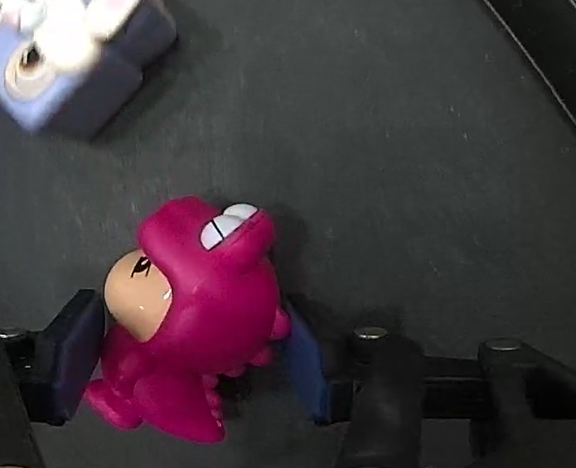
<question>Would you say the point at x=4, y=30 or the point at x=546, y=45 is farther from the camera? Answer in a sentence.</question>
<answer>The point at x=546, y=45 is the farther one.</answer>
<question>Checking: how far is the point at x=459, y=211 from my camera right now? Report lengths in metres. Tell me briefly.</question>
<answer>Somewhere near 0.168 m.</answer>
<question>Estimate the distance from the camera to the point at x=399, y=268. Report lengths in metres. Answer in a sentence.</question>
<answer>The point at x=399, y=268 sits about 0.169 m away.</answer>
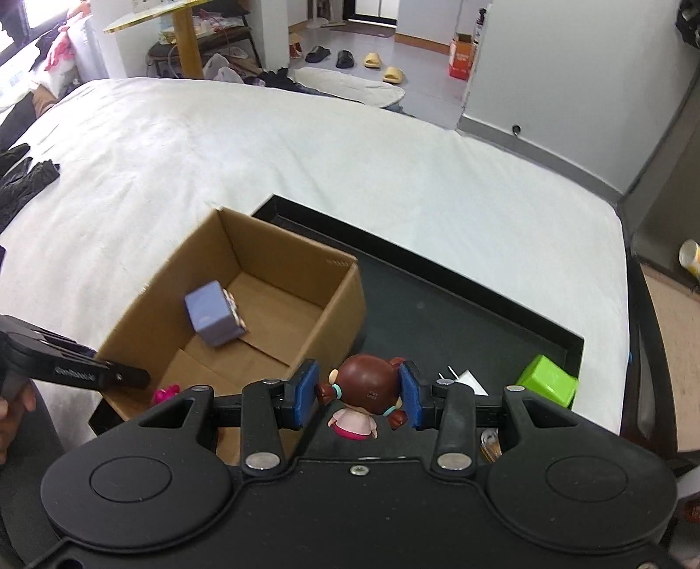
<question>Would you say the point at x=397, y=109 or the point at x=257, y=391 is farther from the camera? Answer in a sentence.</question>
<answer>The point at x=397, y=109 is the farther one.</answer>
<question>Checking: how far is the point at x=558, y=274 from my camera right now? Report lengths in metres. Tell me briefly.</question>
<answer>Somewhere near 0.395 m.</answer>
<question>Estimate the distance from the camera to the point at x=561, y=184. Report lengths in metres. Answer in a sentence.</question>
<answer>The point at x=561, y=184 sits about 0.501 m away.</answer>
